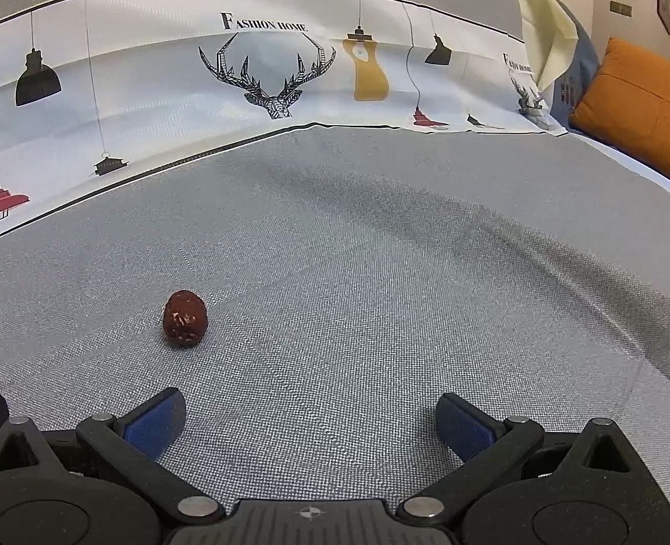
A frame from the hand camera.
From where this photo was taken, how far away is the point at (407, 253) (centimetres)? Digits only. 23.9
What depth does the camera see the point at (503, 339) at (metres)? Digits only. 0.179
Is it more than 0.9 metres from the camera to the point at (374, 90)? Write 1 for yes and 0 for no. 0
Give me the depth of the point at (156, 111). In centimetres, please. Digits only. 39.5
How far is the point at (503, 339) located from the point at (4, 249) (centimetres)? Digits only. 36.0
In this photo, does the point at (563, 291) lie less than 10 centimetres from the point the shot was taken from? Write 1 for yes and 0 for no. 0
